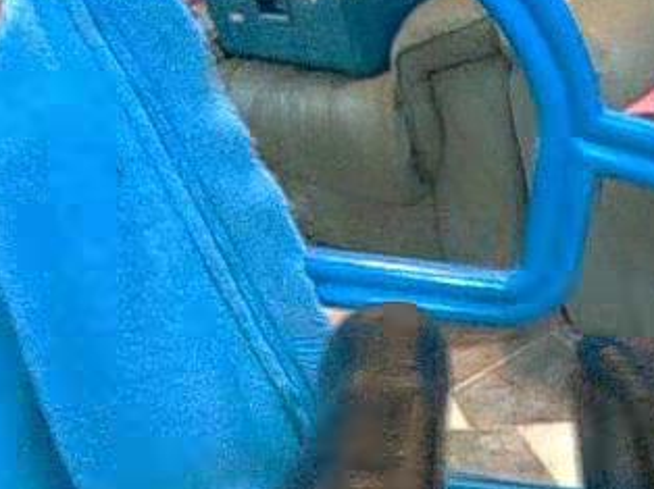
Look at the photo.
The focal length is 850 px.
Along the camera's viewing axis, the point at 163,306 is 11.3 cm out.
From the viewpoint of this photo, the point at 453,296 is 12.9 cm away.
By my estimate, the point at 284,440 is 11.0 cm from the camera.
